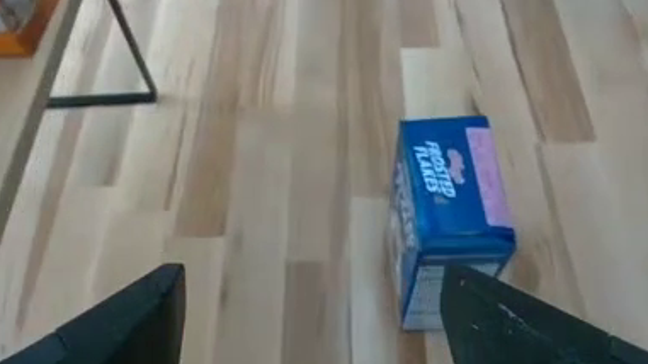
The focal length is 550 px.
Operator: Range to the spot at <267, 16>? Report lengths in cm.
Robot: 50.6 cm
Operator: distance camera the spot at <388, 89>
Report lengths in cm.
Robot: 45.2 cm
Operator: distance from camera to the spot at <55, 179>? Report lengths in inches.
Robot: 16.5 in
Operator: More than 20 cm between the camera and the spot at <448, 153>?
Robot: yes
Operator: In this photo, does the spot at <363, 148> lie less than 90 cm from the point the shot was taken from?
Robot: yes
